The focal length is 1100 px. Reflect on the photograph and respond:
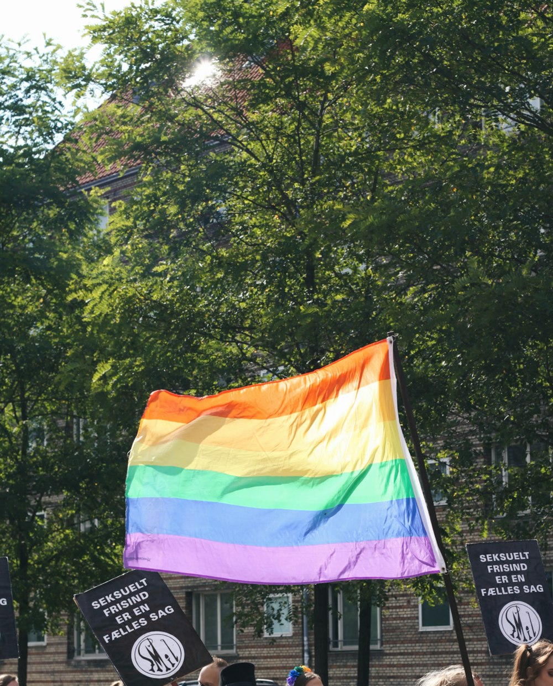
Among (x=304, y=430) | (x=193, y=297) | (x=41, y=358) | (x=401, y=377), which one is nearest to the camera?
(x=401, y=377)

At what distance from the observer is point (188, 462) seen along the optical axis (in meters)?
7.22

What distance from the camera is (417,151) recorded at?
17625mm

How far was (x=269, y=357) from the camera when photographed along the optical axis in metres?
17.9

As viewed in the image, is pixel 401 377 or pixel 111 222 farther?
pixel 111 222

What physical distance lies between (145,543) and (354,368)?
1.82 metres

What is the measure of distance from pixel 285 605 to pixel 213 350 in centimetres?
456

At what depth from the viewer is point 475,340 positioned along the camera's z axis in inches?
527

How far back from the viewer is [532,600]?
8.45 metres

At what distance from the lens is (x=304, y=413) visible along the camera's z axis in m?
6.82

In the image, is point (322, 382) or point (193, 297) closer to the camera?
point (322, 382)

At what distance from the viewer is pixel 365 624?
2061 cm

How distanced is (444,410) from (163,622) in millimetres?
8287

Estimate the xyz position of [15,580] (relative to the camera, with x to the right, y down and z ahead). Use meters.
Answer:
(-4.97, 4.53, 20.88)

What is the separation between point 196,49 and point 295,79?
1695 mm

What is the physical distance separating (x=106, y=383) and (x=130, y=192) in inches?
148

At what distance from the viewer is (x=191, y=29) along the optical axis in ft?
58.2

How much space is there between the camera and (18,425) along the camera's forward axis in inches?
895

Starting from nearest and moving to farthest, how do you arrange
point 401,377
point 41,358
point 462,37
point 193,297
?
point 401,377 → point 462,37 → point 193,297 → point 41,358

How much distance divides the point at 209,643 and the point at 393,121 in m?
19.4

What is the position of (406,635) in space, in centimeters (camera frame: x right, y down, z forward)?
(317, 717, 2681)

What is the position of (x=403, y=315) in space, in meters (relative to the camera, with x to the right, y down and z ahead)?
(1.62, -0.34, 13.93)

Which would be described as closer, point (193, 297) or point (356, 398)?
point (356, 398)
